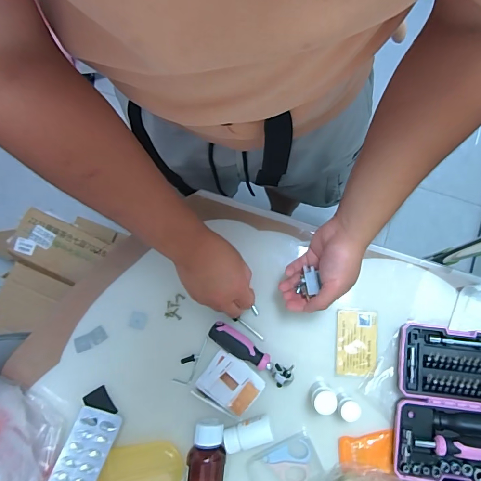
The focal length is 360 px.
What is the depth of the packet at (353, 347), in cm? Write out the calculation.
Endpoints: (357, 310), (355, 376)
True size ≈ 9.0 cm
Size in pixels = √((357 − 355)² + (376 − 310)²) = 66 px
Depth = focal length × true size / size in pixels = 360 × 9.0 / 66 = 49.1 cm
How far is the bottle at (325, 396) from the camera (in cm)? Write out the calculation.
Endpoints: (322, 381), (322, 415)
True size ≈ 4.3 cm
Size in pixels = 415 − 381 = 34 px
Depth = focal length × true size / size in pixels = 360 × 4.3 / 34 = 45.5 cm
